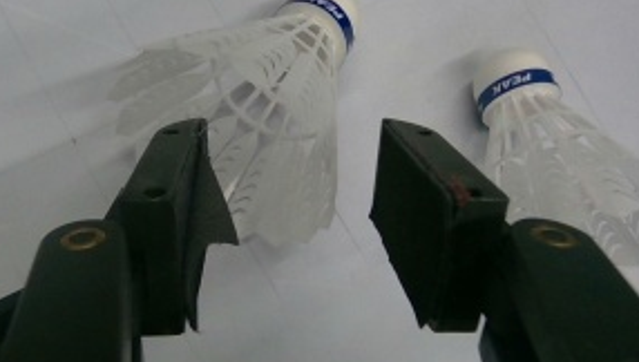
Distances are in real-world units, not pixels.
I'm wondering how far the spot at (x=481, y=137) is from the spot at (x=443, y=282).
4.5 inches

I'm wondering how far the spot at (x=519, y=244) is from the spot at (x=110, y=193).
4.3 inches

I'm wondering how far the spot at (x=474, y=235) is from the spot at (x=155, y=25).
4.7 inches

